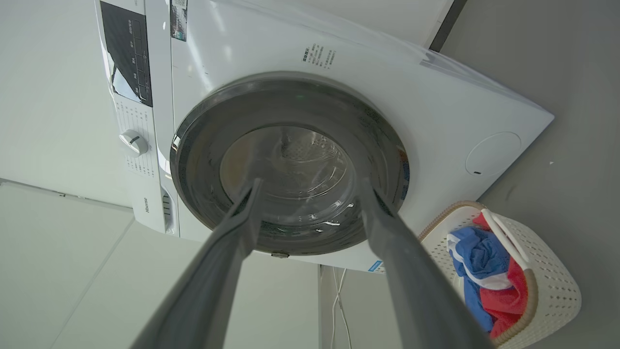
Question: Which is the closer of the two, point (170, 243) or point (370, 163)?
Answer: point (370, 163)

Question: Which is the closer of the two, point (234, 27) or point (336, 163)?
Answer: point (234, 27)

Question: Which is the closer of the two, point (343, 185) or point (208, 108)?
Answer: point (208, 108)

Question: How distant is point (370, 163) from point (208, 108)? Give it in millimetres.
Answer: 298

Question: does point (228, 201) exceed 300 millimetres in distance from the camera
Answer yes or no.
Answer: Yes

